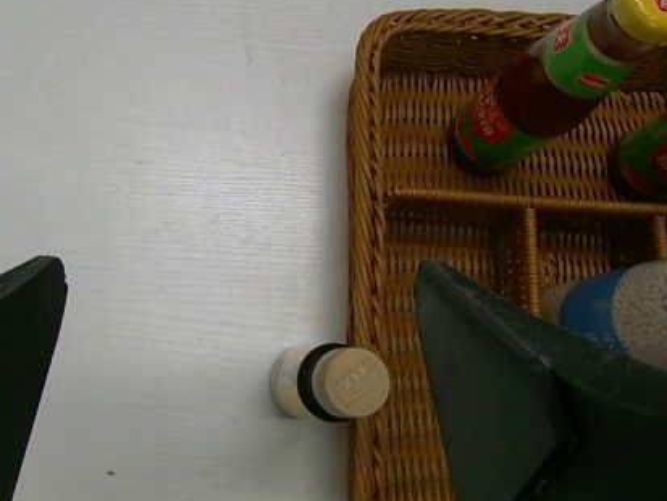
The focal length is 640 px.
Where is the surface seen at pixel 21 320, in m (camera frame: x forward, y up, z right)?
(0.120, -0.014, -0.061)

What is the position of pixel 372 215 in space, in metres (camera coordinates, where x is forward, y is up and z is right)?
(0.377, 0.021, 0.022)

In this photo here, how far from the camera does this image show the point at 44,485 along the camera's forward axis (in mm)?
367

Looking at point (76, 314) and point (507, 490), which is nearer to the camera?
point (507, 490)

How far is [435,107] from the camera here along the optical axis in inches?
17.99

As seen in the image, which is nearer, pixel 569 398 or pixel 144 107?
pixel 569 398

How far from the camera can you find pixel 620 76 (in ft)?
1.031

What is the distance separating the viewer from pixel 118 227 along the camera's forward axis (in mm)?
403

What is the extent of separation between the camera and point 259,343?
0.407m

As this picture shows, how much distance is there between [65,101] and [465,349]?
0.379m

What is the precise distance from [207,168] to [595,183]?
10.78 inches

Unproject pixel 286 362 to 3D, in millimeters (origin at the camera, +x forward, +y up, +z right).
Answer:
(355, -61, -27)

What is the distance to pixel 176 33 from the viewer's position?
43.7 centimetres

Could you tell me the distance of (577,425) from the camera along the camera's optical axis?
79mm

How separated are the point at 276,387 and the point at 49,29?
11.52 inches

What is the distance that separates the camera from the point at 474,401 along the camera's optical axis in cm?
11.4

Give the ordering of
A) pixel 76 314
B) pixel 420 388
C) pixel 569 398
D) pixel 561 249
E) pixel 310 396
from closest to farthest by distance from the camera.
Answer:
pixel 569 398 → pixel 310 396 → pixel 76 314 → pixel 420 388 → pixel 561 249

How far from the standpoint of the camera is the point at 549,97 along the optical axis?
337mm

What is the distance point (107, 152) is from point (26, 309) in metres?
0.313

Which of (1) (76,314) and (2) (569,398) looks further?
(1) (76,314)

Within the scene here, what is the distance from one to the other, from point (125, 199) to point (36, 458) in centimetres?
16.7

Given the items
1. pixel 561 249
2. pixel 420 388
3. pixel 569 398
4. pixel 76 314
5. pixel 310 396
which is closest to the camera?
pixel 569 398

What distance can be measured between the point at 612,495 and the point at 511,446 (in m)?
0.027
